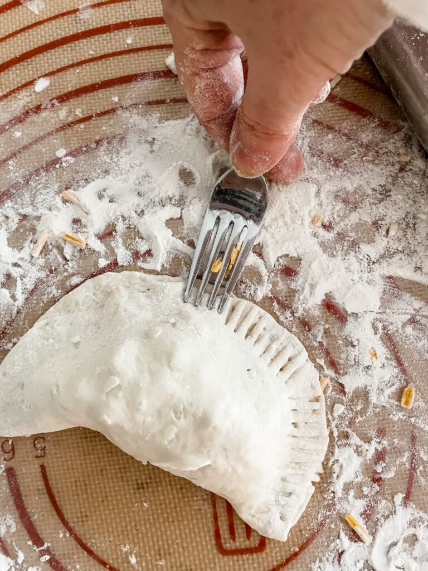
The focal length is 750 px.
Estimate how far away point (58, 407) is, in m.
0.315
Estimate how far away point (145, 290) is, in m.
0.340
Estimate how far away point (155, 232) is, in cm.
35.1
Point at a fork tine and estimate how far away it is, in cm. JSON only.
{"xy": [200, 250], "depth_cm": 34.1}
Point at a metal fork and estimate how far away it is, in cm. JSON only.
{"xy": [228, 233], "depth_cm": 34.1}
